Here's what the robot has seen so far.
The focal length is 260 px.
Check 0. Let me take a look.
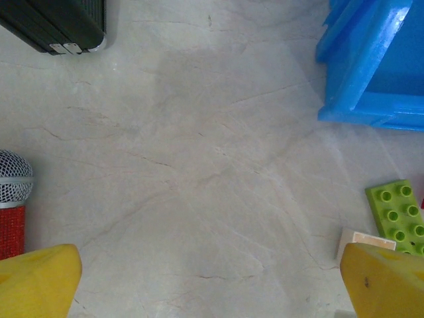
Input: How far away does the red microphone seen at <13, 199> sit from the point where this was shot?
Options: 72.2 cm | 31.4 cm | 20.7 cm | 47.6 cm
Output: 20.7 cm
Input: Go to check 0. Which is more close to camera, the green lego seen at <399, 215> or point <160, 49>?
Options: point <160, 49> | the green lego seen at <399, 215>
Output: the green lego seen at <399, 215>
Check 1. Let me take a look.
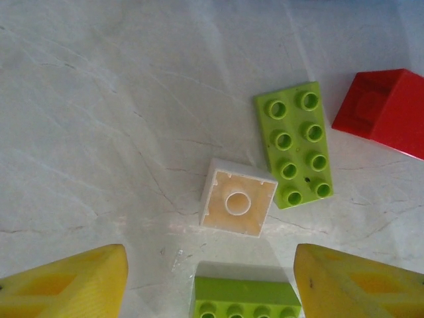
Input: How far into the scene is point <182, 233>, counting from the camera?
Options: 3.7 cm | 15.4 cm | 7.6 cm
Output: 15.4 cm
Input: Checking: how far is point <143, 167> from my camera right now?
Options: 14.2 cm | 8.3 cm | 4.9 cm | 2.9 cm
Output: 14.2 cm
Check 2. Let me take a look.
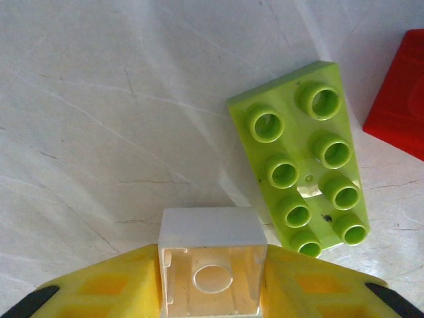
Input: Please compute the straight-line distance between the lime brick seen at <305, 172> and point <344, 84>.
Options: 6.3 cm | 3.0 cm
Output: 3.0 cm
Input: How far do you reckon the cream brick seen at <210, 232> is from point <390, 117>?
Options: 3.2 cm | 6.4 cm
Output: 6.4 cm
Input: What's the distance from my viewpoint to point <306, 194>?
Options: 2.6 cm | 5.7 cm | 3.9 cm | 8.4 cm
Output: 8.4 cm
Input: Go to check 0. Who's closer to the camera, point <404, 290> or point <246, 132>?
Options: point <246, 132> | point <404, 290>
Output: point <404, 290>
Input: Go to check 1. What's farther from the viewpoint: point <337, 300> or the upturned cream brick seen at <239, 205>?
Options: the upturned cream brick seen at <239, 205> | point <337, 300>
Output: the upturned cream brick seen at <239, 205>
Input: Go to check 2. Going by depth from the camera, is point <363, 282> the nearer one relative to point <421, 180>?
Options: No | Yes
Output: Yes
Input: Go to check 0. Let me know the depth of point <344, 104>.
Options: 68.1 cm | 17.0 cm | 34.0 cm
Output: 17.0 cm
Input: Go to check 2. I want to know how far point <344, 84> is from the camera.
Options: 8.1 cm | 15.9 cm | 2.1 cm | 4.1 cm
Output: 8.1 cm
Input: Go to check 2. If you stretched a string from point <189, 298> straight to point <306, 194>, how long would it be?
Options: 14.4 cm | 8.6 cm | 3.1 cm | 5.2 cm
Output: 5.2 cm
